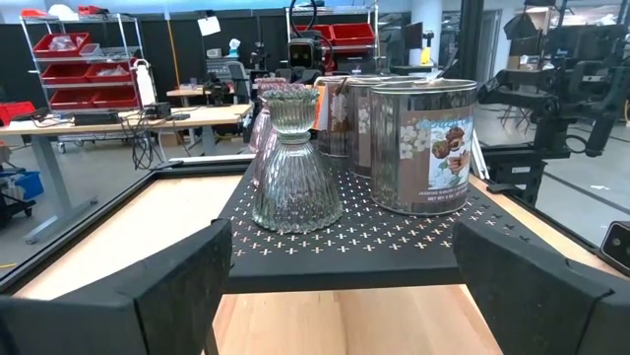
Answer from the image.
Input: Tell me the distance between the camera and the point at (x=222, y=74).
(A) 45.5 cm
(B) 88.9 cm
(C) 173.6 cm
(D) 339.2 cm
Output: (D) 339.2 cm
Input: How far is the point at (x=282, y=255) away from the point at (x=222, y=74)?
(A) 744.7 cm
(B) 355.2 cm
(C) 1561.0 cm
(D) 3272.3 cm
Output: (B) 355.2 cm
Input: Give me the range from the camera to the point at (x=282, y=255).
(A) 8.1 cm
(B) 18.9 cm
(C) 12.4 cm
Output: (B) 18.9 cm
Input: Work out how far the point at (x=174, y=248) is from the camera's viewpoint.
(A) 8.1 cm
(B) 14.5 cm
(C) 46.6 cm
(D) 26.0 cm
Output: (A) 8.1 cm
